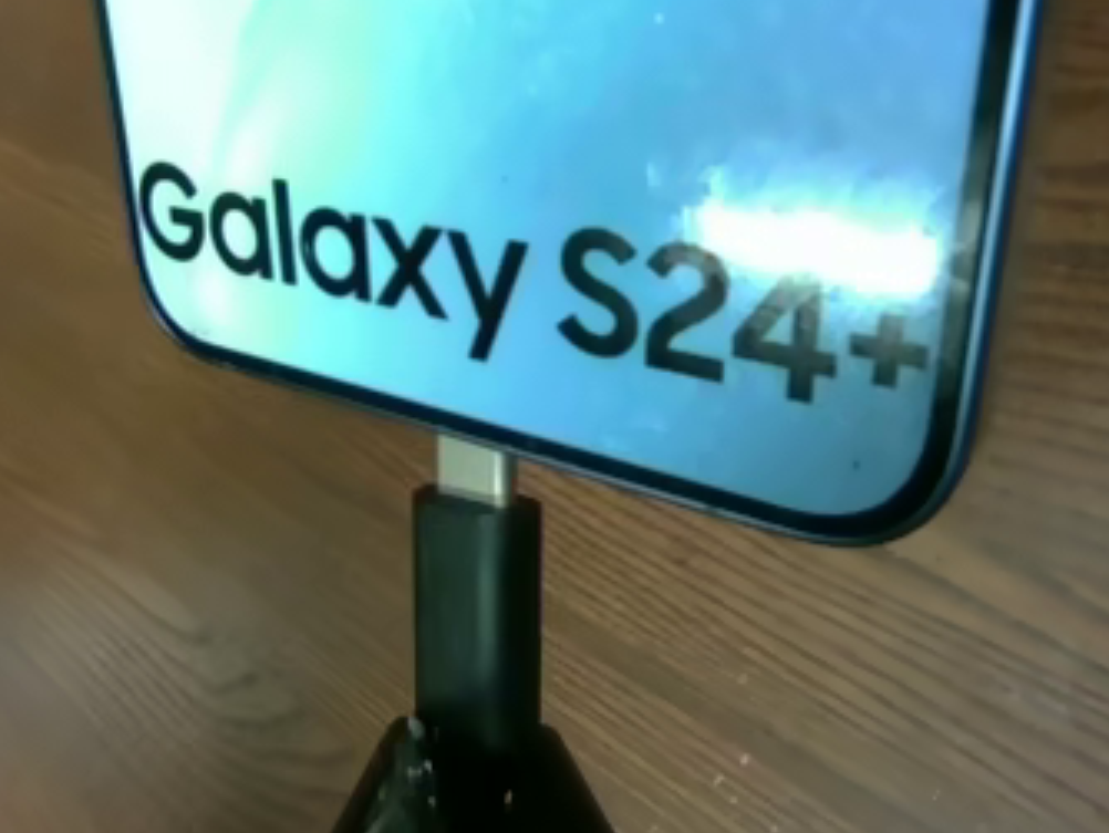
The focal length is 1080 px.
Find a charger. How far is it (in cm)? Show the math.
Location: (476, 585)
Opposite edges: (476, 449), (476, 748)
Apparent size = 748 − 449 = 299 px
Actual size ≈ 2.4 cm
Depth = focal length × actual size / apparent size = 1080 × 2.4 / 299 = 8.7 cm
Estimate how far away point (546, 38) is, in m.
0.069
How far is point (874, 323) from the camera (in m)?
0.063
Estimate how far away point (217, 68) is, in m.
0.085
